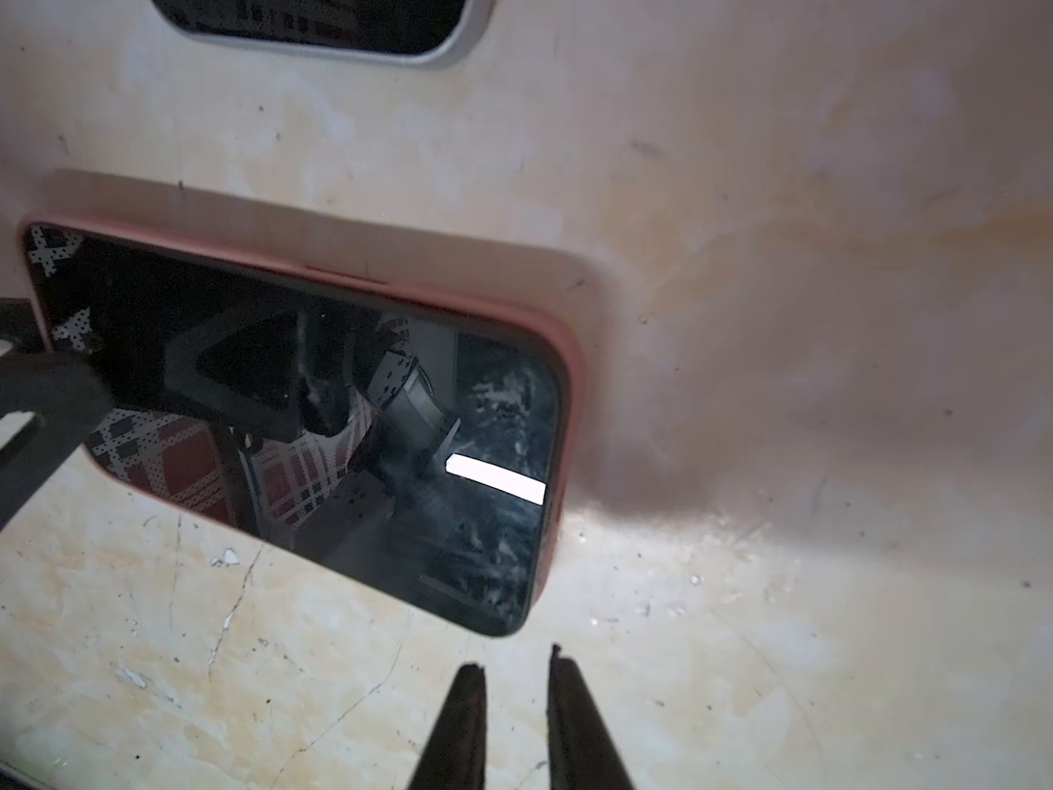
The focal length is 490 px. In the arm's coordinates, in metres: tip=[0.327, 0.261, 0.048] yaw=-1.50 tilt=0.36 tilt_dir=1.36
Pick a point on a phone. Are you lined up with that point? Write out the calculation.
Phone: at (340, 412)
Spot straight below the gripper: (558, 583)
Error right in the picture ≈ -0.047 m
Error up in the picture ≈ 0.043 m
Picture right, in the arm's axes = (cos(yaw), sin(yaw)) = (cos(-1.50), sin(-1.50)) = (0.071, -0.997)
Picture up, in the arm's axes = (-sin(yaw), cos(yaw)) = (0.997, 0.071)
Move = error right · picture right + error up · picture up = -0.047 · (0.071, -0.997) + 0.043 · (0.997, 0.071) = (0.040, 0.050) m
Goal = tip + move = (0.327, 0.261) + (0.040, 0.050) = (0.367, 0.311) m
Length of the move = √(0.040² + 0.050²) = 0.064 m
Lined up (within 0.02 m)? 0.064 ≥ 0.02, so no
